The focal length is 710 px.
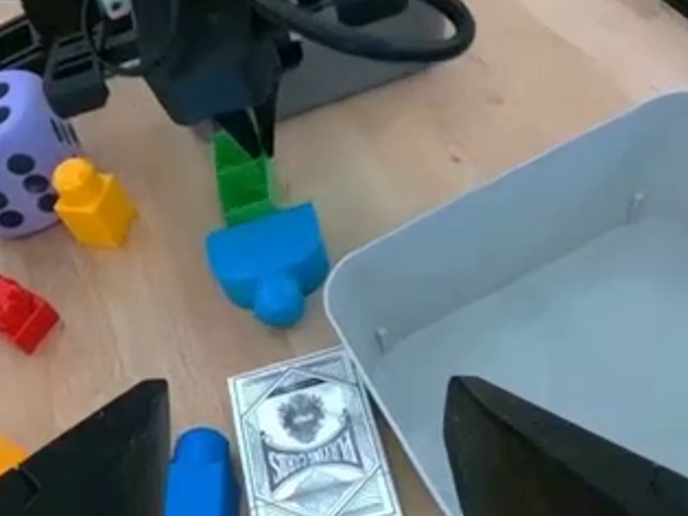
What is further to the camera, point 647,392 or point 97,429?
point 647,392

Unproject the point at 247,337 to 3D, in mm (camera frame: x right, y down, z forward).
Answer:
(-54, 44, 386)

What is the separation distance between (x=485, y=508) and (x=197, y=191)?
1.269 feet

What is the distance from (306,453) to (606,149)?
0.628 feet

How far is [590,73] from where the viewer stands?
45.7 cm

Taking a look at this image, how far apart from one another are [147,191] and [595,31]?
0.998 feet

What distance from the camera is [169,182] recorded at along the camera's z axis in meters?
0.46

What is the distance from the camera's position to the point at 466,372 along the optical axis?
352mm

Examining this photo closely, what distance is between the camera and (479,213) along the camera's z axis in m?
0.33

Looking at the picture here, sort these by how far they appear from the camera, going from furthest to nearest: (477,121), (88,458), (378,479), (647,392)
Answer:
(477,121) → (647,392) → (378,479) → (88,458)

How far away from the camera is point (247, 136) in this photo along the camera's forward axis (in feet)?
1.28

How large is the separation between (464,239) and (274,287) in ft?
0.32

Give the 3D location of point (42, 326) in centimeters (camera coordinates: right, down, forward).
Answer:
(-18.2, 4.1, 40.3)

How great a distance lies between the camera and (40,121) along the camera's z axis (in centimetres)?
41.4

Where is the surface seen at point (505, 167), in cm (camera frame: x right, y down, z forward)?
(9.0, -5.2, 42.6)

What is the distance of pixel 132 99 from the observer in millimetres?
522

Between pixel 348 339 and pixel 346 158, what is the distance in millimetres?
183

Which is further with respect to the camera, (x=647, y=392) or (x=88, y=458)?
(x=647, y=392)

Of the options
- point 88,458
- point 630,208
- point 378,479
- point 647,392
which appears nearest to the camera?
point 88,458

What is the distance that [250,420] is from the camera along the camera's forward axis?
1.104 ft

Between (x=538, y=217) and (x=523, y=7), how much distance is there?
21.5 cm

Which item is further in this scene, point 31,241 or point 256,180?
point 31,241

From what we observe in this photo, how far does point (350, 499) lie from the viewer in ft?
1.01
